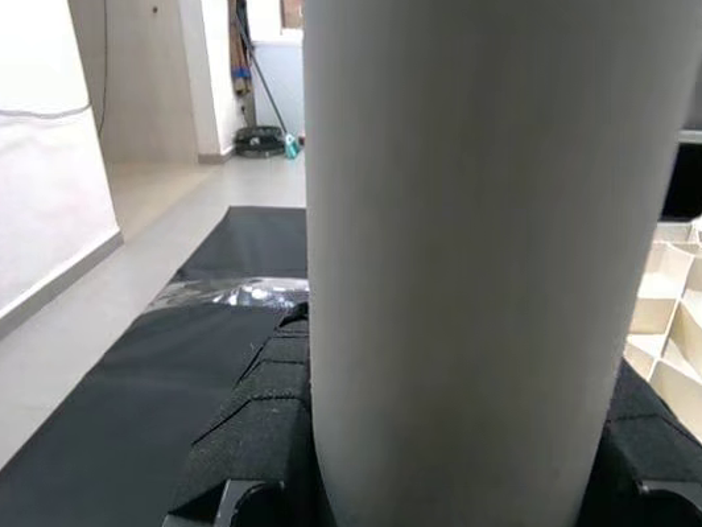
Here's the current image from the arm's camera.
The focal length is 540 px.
Is it point 124,491 or point 223,412 that's closer to the camera?
Answer: Point 223,412.
Between point 123,472 and point 223,412, what's the distance, in centimeters?
Answer: 26.4 cm.
Nearer to camera: point 207,263, or point 335,284?
Answer: Point 335,284.
Is it more than 8.9 cm from the camera to point 329,476?
Answer: Nope.
how far away is point 123,472 from the camera in this shot
(in centimeters)
Answer: 28.8 cm.
What distance separates point 335,284 from point 207,263, in centimeters?
Answer: 45.9 cm.
distance camera point 271,441
(in centimeters)
Answer: 6.1 cm.
